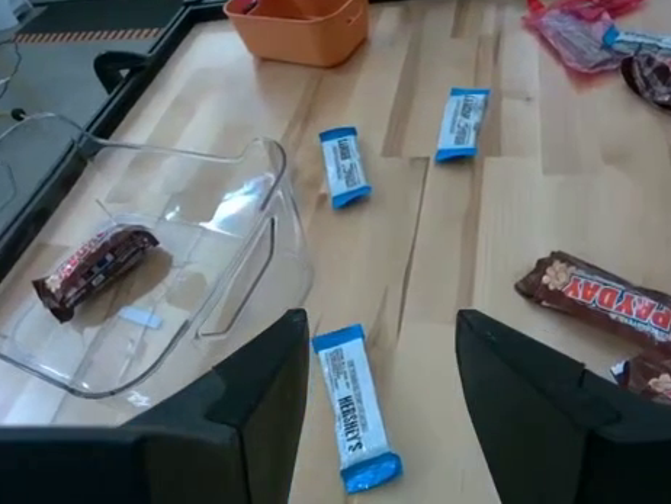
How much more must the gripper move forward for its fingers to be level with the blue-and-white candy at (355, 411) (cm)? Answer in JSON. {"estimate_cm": 11.9}
